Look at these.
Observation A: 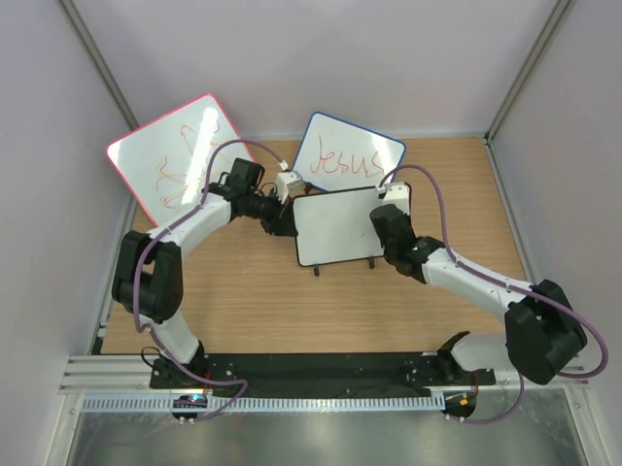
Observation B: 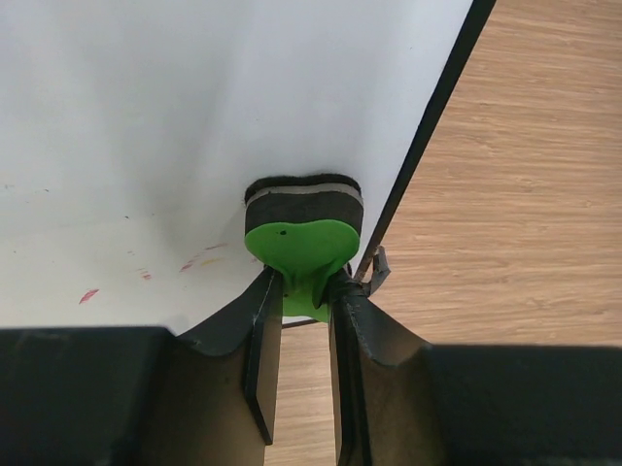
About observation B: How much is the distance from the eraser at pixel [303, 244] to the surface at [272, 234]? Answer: The 3D distance between the eraser at pixel [303, 244] and the surface at [272, 234] comes to 1.1 centimetres.
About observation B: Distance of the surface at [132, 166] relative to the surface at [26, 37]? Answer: The distance of the surface at [26, 37] from the surface at [132, 166] is about 4.0 centimetres.
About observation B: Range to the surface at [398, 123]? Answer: Measured from the camera, the surface at [398, 123] is 11.5 centimetres away.
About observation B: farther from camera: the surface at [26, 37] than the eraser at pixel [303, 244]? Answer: no
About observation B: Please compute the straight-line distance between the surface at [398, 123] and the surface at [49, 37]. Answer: Measured point to point, the surface at [398, 123] and the surface at [49, 37] are 9.1 centimetres apart.
